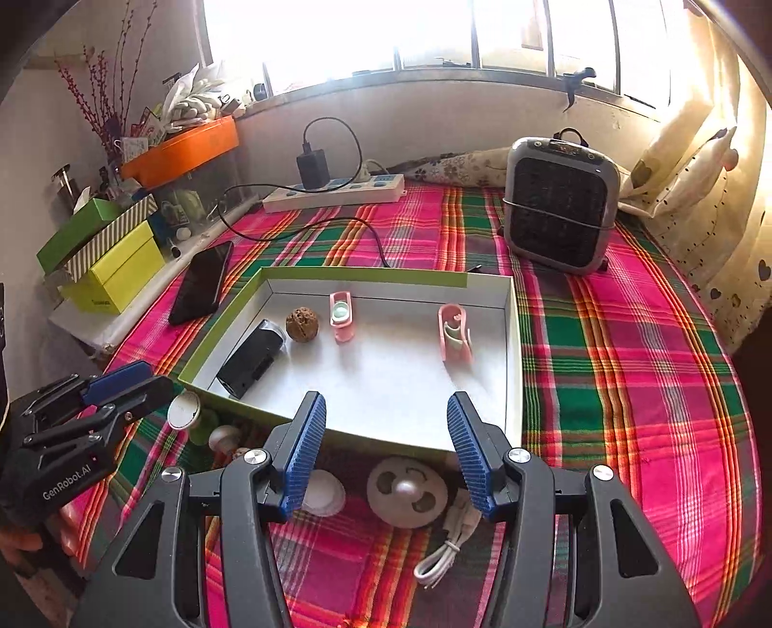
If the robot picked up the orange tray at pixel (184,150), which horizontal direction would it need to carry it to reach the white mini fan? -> right
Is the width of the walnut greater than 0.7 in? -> yes
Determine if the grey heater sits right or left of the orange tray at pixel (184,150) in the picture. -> right
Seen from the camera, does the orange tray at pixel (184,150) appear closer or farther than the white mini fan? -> farther
